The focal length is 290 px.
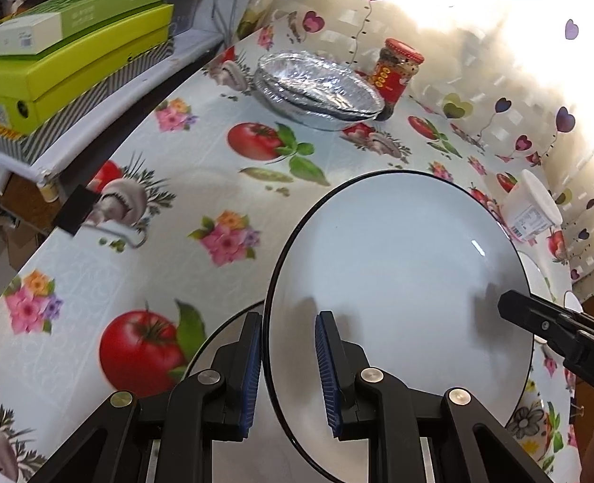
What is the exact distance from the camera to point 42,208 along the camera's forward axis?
0.452 m

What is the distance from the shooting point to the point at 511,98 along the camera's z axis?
446mm

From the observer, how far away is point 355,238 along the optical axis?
0.149 m

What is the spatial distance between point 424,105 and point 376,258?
1.858 ft

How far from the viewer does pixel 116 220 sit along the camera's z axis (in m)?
0.220

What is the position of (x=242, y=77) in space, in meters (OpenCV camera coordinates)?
(-0.079, -0.247, 0.383)

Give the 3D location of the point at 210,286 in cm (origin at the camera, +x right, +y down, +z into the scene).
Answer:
(-6.8, 3.6, 21.9)

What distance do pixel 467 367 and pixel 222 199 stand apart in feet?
0.797

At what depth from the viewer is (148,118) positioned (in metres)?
0.276

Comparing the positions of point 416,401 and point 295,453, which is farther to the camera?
point 295,453

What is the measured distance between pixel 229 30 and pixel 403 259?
0.612 metres

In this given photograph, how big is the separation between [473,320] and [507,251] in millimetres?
52

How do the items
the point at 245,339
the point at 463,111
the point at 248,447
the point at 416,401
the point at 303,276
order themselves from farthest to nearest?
1. the point at 463,111
2. the point at 248,447
3. the point at 303,276
4. the point at 245,339
5. the point at 416,401

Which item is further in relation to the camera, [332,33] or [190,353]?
[332,33]

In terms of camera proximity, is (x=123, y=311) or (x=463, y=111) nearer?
(x=123, y=311)

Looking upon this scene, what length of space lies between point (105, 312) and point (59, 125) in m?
0.238

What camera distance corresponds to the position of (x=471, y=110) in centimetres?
51.6

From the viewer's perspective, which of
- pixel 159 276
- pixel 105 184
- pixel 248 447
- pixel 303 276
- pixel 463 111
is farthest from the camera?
pixel 463 111

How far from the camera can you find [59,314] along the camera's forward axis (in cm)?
16.3

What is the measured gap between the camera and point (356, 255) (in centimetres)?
14.9

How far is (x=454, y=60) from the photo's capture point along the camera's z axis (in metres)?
0.440

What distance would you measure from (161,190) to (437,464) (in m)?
0.278

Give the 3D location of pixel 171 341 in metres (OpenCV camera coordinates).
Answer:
(-0.090, 0.073, 0.188)
